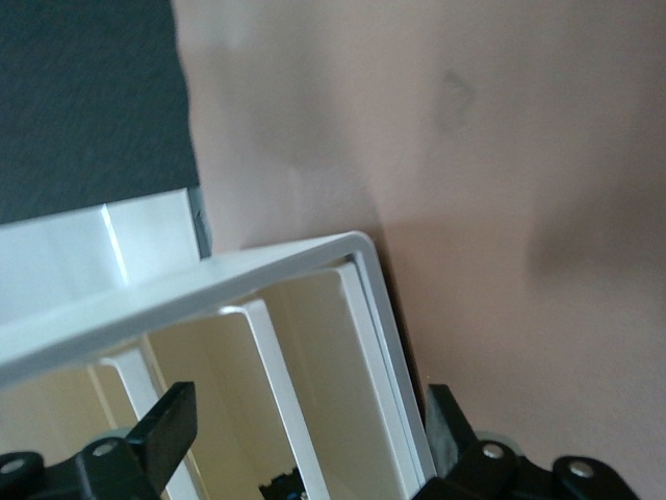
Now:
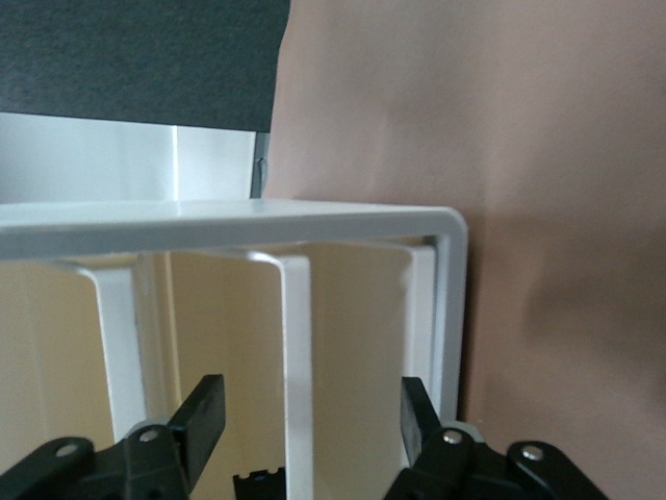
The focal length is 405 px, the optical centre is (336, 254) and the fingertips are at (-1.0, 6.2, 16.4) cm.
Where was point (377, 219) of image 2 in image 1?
[306, 255]
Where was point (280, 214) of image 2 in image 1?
[233, 274]
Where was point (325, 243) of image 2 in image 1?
[273, 284]
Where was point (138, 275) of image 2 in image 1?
[144, 351]
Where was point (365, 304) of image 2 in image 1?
[318, 320]
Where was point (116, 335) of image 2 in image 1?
[141, 400]
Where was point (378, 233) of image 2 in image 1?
[308, 266]
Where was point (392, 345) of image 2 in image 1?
[349, 345]
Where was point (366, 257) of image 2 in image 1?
[307, 285]
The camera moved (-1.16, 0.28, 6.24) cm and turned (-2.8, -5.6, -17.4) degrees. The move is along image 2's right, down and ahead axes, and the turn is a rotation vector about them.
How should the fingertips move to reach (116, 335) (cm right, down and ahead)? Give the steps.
In image 1: (141, 400)
Lens distortion: small
With the camera's turn undone = (141, 400) rotated by (2.8, 5.6, 17.4) degrees = (160, 317)
Parallax in x = 160 − 116 = 44 px
Pixels from centre = 160 − 336 = -176 px
Depth = (focal length × move right − pixels from centre × move ahead) ÷ parallax = (405 × (-1.16) − (-176) × 6.24) ÷ 44 = (-469.8 − (-1098.24)) ÷ 44 = 628.44 ÷ 44 = 14.3 cm
Right of the camera = (x − centre x) × depth ÷ focal length = (116 − 336) × 14.3 ÷ 405 = -7.8 cm
Down from the camera = (y − centre y) × depth ÷ focal length = (335 − 254) × 14.3 ÷ 405 = 2.9 cm
From the fingertips = (right, down, depth) − fingertips = (-7.8, 2.9, 14.3) − (-1.0, 6.2, 16.4) = (-6.8, -3.3, -2.1) cm
If I closed now, would that point be between the fingertips? no
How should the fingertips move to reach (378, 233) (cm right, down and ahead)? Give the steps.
In image 1: (308, 266)
Lens distortion: small
With the camera's turn undone = (308, 266) rotated by (2.8, 5.6, 17.4) degrees = (348, 244)
Parallax in x = 348 − 378 = -30 px
Pixels from centre = 348 − 336 = 12 px
Depth = (focal length × move right − pixels from centre × move ahead) ÷ parallax = (405 × (-1.16) − 12 × 6.24) ÷ (-30) = (-469.8 − 74.88) ÷ (-30) = -544.68 ÷ (-30) = 18.2 cm
Right of the camera = (x − centre x) × depth ÷ focal length = (378 − 336) × 18.2 ÷ 405 = 1.9 cm
Down from the camera = (y − centre y) × depth ÷ focal length = (233 − 254) × 18.2 ÷ 405 = -0.9 cm
From the fingertips = (right, down, depth) − fingertips = (1.9, -0.9, 18.2) − (-1.0, 6.2, 16.4) = (2.9, -7.1, 1.8) cm
If I closed now, would that point be between the fingertips? no
